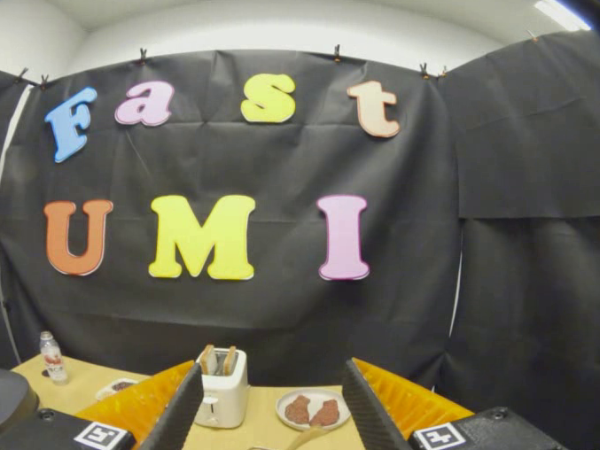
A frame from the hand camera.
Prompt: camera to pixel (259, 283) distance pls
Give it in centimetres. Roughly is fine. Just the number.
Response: 90

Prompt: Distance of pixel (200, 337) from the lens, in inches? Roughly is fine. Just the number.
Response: 33

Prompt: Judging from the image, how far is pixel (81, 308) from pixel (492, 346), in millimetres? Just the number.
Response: 1448

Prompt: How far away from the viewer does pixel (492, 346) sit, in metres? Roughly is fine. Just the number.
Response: 0.71

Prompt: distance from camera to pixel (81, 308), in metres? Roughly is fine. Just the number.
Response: 0.76

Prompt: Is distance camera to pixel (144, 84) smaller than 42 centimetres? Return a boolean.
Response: False

